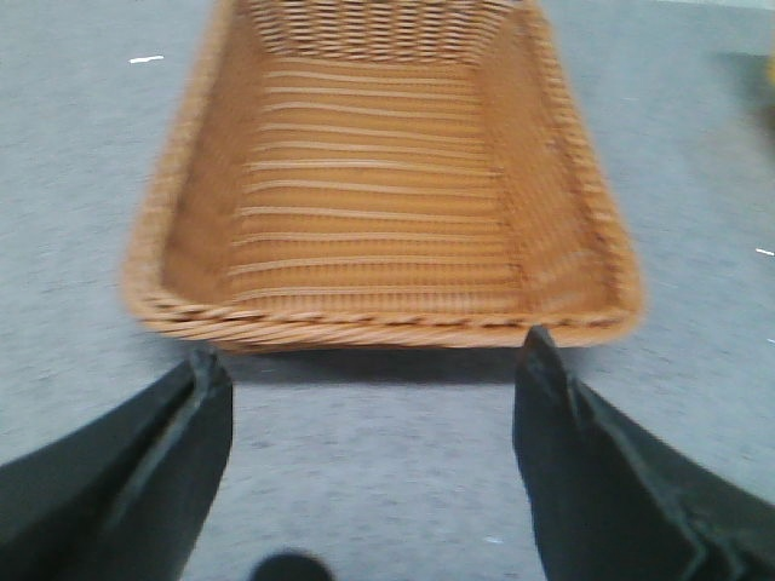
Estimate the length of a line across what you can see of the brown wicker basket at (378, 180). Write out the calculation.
Actual size: about 24.1 cm
Opposite edges: (156, 175), (600, 175)
Apparent size = 600 - 156 = 444 px
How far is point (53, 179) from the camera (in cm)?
38.5
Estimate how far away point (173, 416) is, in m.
0.089
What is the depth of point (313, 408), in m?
0.299
